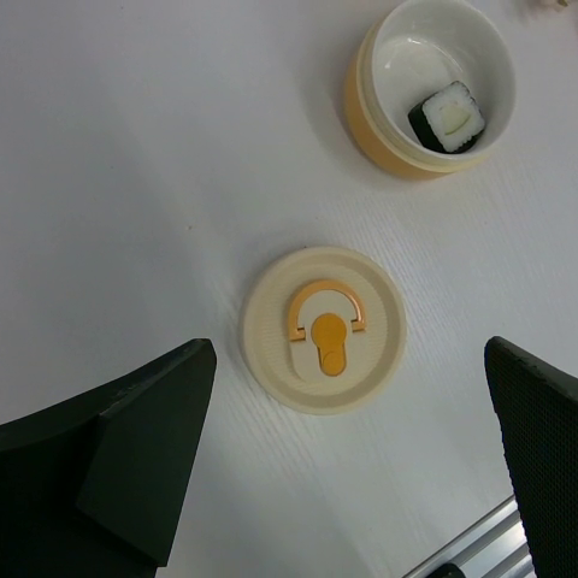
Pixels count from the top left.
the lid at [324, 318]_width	0.113 m
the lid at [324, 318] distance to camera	0.317 m
